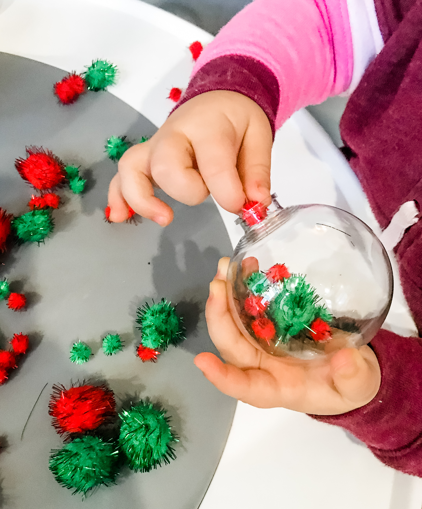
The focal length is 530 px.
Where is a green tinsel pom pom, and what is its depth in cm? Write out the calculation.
Pixel: (146, 437)
Edges: (140, 401), (151, 468)
Apparent size = √((151 - 140)² + (468 - 401)²) = 68 px
Real size ≈ 3.7 cm
Depth = focal length × real size / apparent size = 530 × 3.7 / 68 = 28.8 cm
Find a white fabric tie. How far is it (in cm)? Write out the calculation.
Pixel: (399, 225)
Edges: (384, 247), (414, 202)
Apparent size = √((414 - 384)² + (247 - 202)²) = 54 px
Real size ≈ 3.0 cm
Depth = focal length × real size / apparent size = 530 × 3.0 / 54 = 29.4 cm
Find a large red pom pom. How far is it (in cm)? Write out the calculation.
Pixel: (81, 408)
Edges: (48, 413), (115, 403)
Apparent size = √((115 - 48)² + (413 - 403)²) = 68 px
Real size ≈ 3.7 cm
Depth = focal length × real size / apparent size = 530 × 3.7 / 68 = 28.8 cm
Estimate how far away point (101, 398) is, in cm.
29.6
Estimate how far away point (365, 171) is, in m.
0.32
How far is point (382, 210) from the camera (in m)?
0.31
